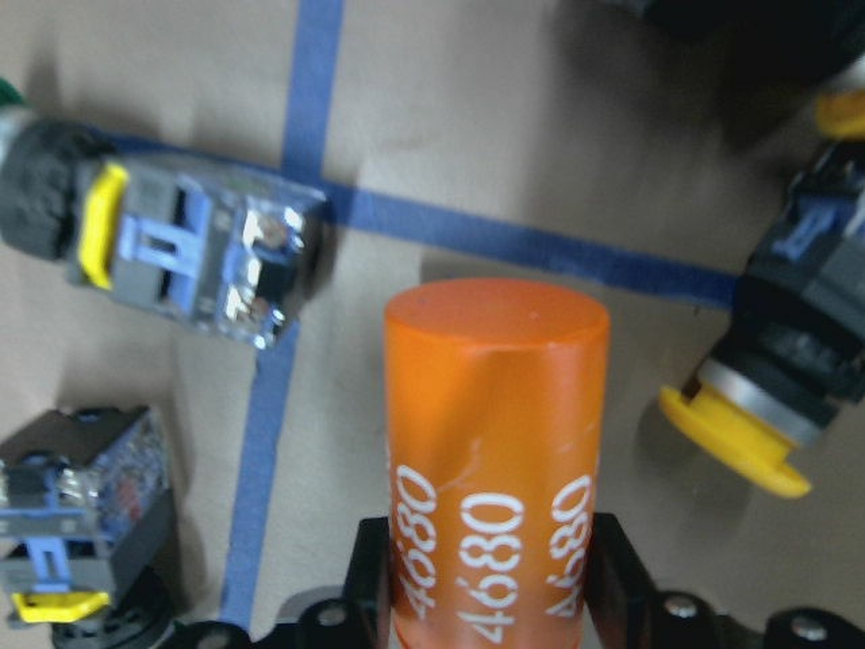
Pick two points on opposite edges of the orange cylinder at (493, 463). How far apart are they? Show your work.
Real span ~ 4.0 cm
Edge pixels: (389, 463), (596, 463)
Span in the image = 596 - 389 = 207 px
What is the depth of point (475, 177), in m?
0.152
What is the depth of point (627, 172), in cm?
15.1
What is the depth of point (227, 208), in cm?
12.2
